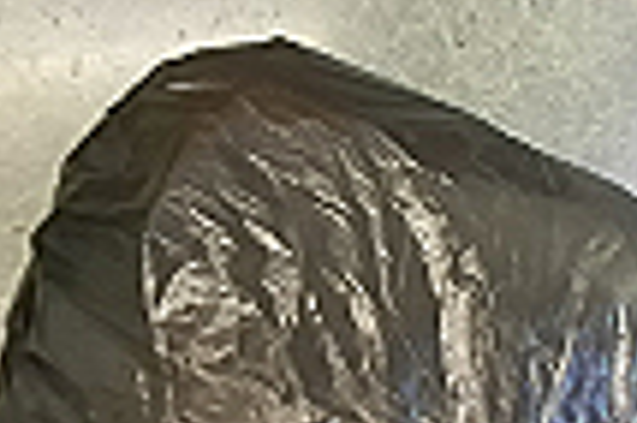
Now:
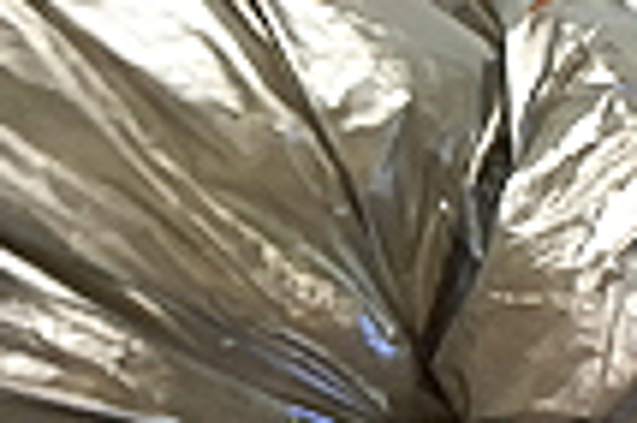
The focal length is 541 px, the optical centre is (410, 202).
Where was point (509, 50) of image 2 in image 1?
out of view
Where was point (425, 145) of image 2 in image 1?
out of view
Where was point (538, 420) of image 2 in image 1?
out of view
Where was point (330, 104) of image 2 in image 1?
out of view
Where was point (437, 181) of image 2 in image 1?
out of view
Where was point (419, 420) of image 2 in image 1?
out of view
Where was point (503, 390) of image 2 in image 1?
out of view
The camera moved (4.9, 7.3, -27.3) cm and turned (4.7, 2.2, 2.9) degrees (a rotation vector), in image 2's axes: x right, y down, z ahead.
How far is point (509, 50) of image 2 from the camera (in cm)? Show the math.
Same point in image 1: out of view, so can't triangulate
Depth by eye ≈ 12.0 cm
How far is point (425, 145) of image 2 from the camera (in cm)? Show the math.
Same point in image 1: out of view, so can't triangulate
Depth by eye ≈ 11.3 cm
